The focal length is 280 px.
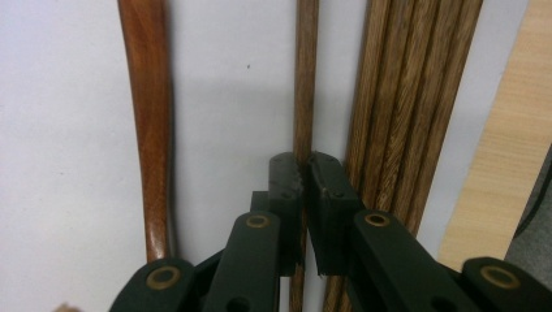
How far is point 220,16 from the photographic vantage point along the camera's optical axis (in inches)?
3.79

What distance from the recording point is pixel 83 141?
0.361 ft

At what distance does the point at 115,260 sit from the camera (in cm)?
12.5

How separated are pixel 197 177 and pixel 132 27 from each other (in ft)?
0.19

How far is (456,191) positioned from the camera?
11.0cm

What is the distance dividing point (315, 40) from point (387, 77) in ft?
0.09

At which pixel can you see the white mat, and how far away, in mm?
[67,98], 106 mm

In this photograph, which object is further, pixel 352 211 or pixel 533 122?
pixel 533 122

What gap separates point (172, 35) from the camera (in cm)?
9.8

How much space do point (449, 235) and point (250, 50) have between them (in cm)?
12.4

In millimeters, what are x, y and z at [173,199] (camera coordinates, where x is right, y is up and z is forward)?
(-42, -18, 115)

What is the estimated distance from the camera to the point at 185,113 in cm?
10.5

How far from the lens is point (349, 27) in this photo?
3.79 inches

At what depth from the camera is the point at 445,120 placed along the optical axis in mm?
98

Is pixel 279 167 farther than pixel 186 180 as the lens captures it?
No

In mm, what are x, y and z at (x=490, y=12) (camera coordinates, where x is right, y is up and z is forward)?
(71, 48, 93)

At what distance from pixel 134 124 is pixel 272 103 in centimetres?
5.1

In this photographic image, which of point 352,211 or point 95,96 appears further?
point 95,96
